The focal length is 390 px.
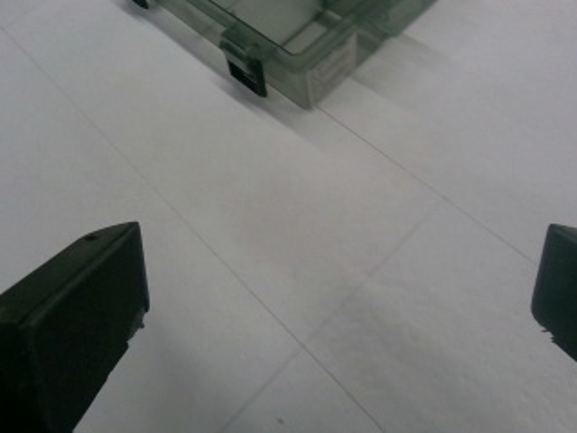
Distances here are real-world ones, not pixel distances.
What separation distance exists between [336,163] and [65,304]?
5.94 inches

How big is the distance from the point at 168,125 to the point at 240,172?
56mm

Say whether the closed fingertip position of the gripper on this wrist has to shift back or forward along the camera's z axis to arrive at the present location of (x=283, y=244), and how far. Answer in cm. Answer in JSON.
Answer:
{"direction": "forward", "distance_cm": 7.1}

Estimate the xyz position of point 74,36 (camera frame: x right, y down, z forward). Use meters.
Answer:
(-0.143, -0.121, 0.267)

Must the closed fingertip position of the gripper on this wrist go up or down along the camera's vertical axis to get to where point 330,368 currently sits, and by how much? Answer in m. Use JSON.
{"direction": "down", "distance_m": 0.056}

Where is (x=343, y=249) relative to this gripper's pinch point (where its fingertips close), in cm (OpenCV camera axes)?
(1.2, 0.9, 6.6)

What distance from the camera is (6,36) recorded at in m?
0.277

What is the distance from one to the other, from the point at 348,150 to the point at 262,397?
4.76 inches

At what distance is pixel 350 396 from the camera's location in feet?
0.504

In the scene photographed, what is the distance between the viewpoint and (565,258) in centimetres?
7.9

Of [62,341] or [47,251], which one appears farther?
[47,251]

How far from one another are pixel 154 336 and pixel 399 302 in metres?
0.108

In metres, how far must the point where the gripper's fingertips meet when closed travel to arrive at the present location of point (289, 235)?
0.074

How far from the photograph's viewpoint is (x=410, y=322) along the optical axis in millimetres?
161

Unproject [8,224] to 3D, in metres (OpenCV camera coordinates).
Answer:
(-0.150, 0.004, 0.213)

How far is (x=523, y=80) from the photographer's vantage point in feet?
0.649

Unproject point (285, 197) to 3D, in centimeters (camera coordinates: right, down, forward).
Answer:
(-0.1, -0.9, 19.3)

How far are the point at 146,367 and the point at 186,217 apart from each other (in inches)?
2.78

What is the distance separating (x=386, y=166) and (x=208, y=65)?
0.126m

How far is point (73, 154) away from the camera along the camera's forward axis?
0.226 m

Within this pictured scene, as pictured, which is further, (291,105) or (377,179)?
(291,105)

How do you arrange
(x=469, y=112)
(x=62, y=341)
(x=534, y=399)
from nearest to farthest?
(x=62, y=341) → (x=534, y=399) → (x=469, y=112)

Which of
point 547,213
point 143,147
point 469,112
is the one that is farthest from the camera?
point 143,147

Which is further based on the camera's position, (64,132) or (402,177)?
(64,132)

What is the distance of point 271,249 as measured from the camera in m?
0.183

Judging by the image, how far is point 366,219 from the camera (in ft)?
0.596

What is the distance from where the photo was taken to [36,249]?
20.4 cm
